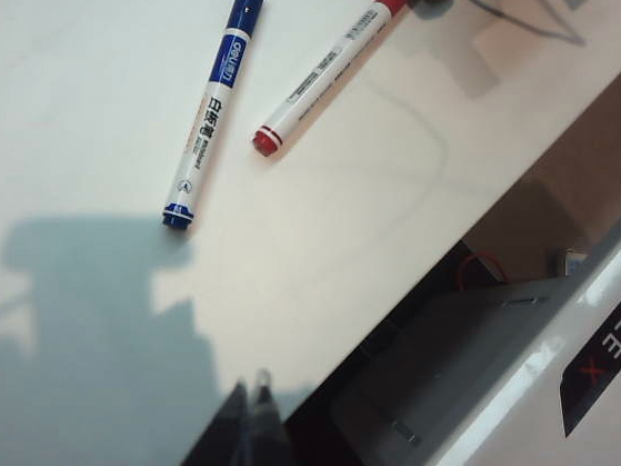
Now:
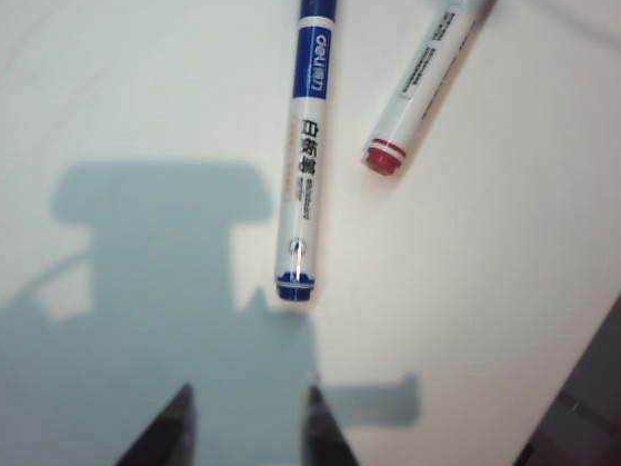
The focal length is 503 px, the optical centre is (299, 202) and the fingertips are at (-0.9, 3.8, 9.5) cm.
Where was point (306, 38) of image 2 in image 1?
[227, 42]
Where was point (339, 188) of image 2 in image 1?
[229, 156]
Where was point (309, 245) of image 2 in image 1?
[195, 187]
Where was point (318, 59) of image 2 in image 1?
[232, 58]
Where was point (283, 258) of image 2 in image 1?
[173, 194]
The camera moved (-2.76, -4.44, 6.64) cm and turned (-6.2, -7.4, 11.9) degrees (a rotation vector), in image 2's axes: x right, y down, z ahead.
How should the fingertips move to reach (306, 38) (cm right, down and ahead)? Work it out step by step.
Match in image 1: (227, 42)
Lens distortion: small
With the camera's turn undone = (227, 42) rotated by (6.2, 7.4, -11.9) degrees = (253, -5)
Disparity in x = 253 - 306 = -53 px
Pixels from centre = 253 - 299 = -46 px
Depth = (focal length * move right - pixels from centre * move ahead) / disparity = (503 * (-2.76) - (-46) * 6.64) / (-53) = (-1388.28 - (-305.44)) / (-53) = -1082.84 / (-53) = 20.4 cm
Right of the camera = (x - centre x) * depth / focal length = (306 - 299) * 20.4 / 503 = 0.3 cm
Down from the camera = (y - centre y) * depth / focal length = (38 - 202) * 20.4 / 503 = -6.7 cm
Offset = (right, down, depth) - fingertips = (0.3, -6.7, 20.4) - (-0.9, 3.8, 9.5) = (1.2, -10.5, 10.9) cm
If I closed now, would that point be between the fingertips? no
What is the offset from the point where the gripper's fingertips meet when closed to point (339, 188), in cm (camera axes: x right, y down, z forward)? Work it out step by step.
Match in image 1: (229, 156)
Lens distortion: small
With the camera's turn undone = (229, 156) rotated by (6.2, 7.4, -11.9) degrees = (280, 110)
Disparity in y = 110 - 188 = -78 px
Pixels from centre = 110 - 202 = -92 px
Depth = (focal length * move down - pixels from centre * move ahead) / disparity = (503 * (-4.44) - (-92) * 6.64) / (-78) = (-2233.32 - (-610.88)) / (-78) = -1622.44 / (-78) = 20.8 cm
Right of the camera = (x - centre x) * depth / focal length = (339 - 299) * 20.8 / 503 = 1.7 cm
Down from the camera = (y - centre y) * depth / focal length = (188 - 202) * 20.8 / 503 = -0.6 cm
Offset = (right, down, depth) - fingertips = (1.7, -0.6, 20.8) - (-0.9, 3.8, 9.5) = (2.6, -4.4, 11.3) cm
If I closed now, would that point be between the fingertips? no
